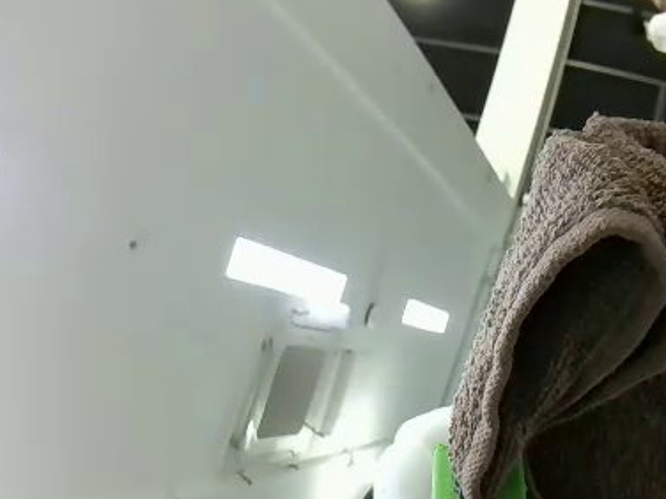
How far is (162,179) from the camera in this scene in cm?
224.1

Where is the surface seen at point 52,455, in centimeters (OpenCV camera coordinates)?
(-97.4, 69.7, 201.1)

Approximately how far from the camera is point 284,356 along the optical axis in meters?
3.213

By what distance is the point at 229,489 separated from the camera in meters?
3.005

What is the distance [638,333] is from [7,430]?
6.928 feet

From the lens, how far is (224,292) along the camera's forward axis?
2.680 meters

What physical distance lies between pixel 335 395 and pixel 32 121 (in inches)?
100.64

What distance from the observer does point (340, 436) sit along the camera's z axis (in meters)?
3.958

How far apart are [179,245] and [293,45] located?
100.2 centimetres

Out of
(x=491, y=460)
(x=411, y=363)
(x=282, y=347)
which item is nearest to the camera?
(x=491, y=460)

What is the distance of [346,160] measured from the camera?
10.838 feet

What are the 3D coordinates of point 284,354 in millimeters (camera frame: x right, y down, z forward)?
(-246, 526, 3207)

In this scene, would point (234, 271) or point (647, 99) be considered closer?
point (234, 271)

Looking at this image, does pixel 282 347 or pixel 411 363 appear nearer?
pixel 282 347

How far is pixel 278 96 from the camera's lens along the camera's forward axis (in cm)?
270.7

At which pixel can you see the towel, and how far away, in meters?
[624, 363], 0.120 meters

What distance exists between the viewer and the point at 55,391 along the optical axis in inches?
78.34

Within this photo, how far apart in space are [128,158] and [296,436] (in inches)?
78.57
